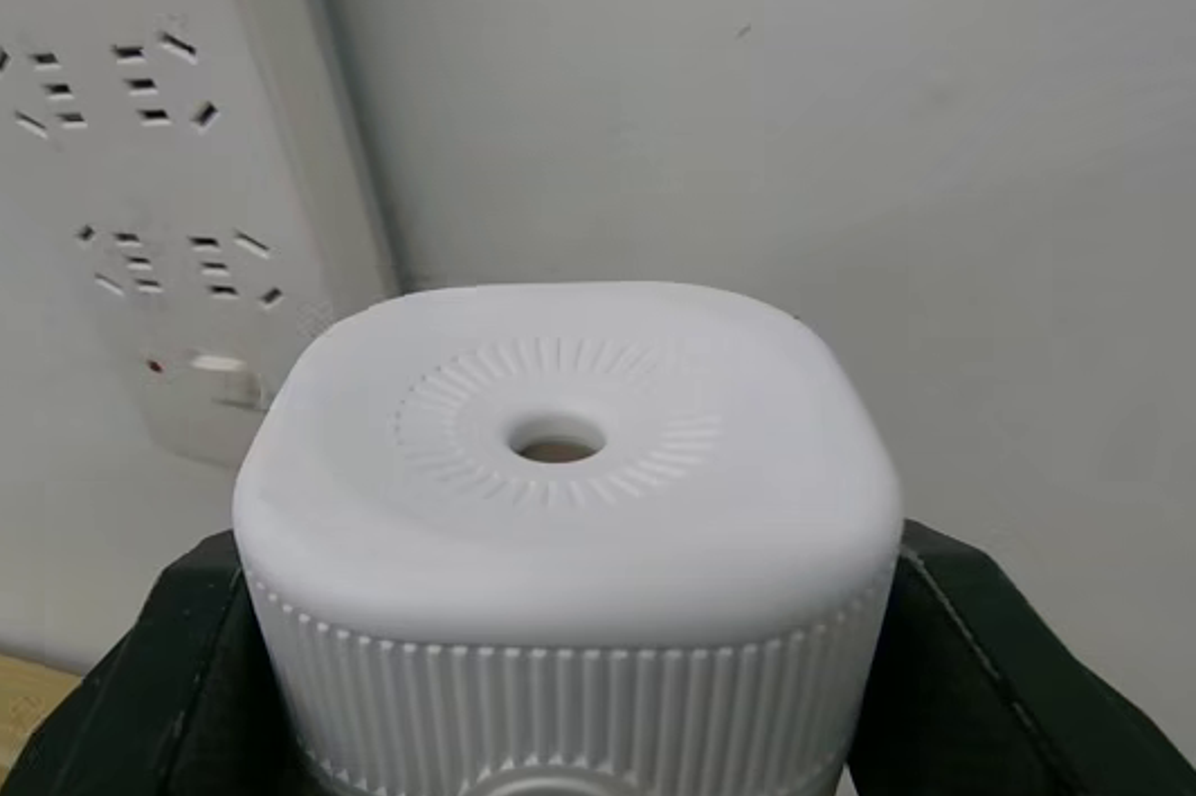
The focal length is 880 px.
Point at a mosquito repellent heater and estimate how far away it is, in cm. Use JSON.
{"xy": [563, 581], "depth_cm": 6.1}
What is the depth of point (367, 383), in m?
0.087
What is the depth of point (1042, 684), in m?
0.063
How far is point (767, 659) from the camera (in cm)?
6.3
